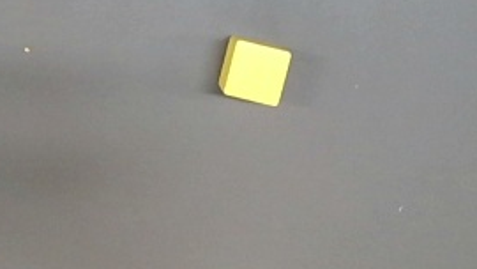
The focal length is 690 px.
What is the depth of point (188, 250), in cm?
66.7
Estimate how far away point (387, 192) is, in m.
0.656
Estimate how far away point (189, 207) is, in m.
0.661
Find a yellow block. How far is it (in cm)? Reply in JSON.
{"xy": [255, 69], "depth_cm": 59.3}
